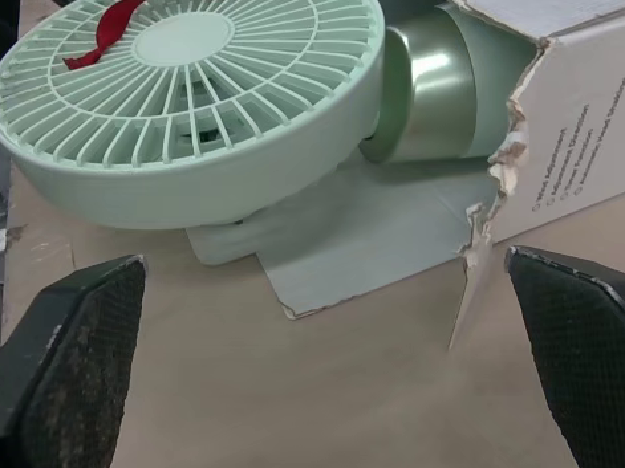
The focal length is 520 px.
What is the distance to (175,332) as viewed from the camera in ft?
0.613

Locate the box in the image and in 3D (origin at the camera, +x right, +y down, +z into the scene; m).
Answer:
(603, 44), at (0.085, -0.055, 0.153)

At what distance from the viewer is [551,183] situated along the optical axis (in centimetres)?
18.8

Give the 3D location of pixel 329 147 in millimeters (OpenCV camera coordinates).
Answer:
(5, -26, 155)

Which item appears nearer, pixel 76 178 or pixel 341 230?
pixel 76 178

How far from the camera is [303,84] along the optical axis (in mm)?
155

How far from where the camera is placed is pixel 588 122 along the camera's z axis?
0.564 ft

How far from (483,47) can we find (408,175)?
0.225ft

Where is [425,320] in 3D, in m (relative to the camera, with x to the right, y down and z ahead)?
(0.039, 0.030, 0.184)

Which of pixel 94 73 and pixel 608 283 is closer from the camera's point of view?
pixel 608 283

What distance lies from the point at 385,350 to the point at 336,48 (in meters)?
0.101

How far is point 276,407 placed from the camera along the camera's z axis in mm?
164

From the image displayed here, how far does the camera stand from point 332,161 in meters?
0.159

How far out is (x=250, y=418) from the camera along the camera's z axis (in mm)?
162

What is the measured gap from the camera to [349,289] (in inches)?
7.67

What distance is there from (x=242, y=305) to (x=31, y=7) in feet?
1.250

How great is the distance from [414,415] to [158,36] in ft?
0.514

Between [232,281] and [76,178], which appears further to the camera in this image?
[232,281]
